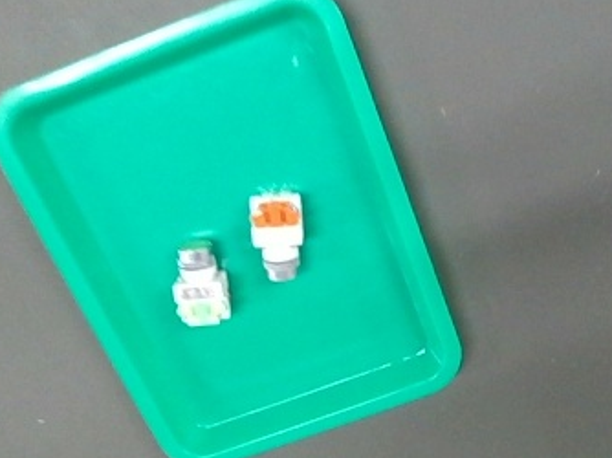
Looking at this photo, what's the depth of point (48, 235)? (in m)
Roughly 0.548 meters.
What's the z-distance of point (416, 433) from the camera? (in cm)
That's 61.2 centimeters.
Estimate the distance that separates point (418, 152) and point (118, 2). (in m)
About 0.237 meters apart.
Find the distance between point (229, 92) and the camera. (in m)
I'd estimate 0.536 meters.
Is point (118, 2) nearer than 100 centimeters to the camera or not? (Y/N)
Y
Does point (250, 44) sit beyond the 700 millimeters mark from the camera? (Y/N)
N
